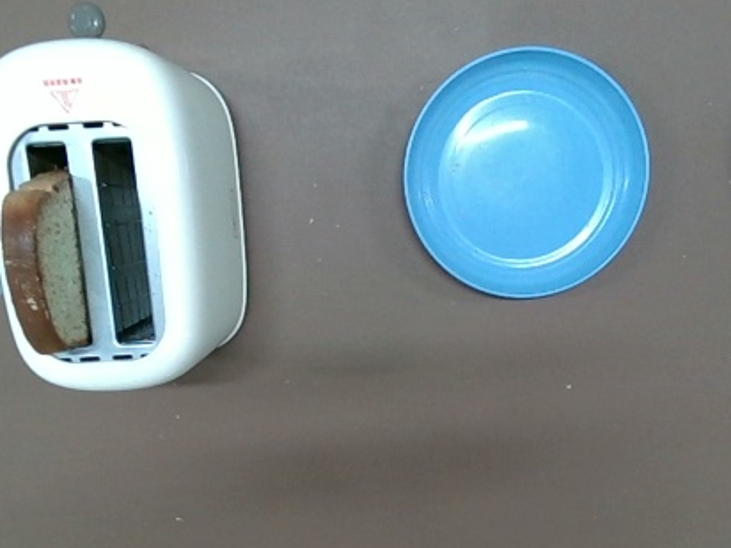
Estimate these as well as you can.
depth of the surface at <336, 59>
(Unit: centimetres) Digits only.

58

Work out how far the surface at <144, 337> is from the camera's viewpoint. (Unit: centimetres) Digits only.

46

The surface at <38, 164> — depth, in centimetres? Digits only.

44

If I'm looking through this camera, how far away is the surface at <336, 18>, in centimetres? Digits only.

57

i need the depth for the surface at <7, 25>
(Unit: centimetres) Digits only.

58

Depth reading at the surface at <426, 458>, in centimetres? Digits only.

61

